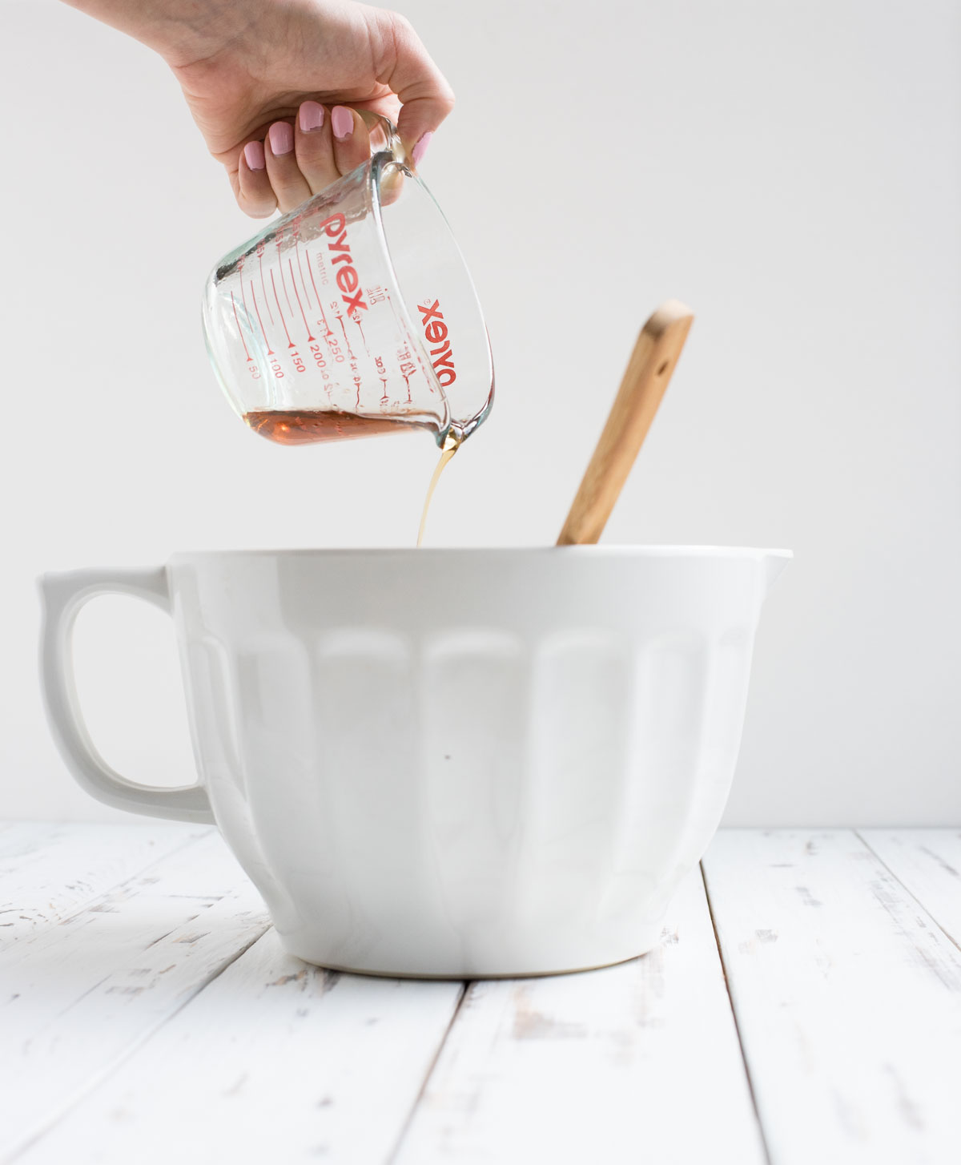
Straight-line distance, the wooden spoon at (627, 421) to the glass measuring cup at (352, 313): five inches.
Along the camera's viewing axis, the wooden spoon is twenty-four inches out.
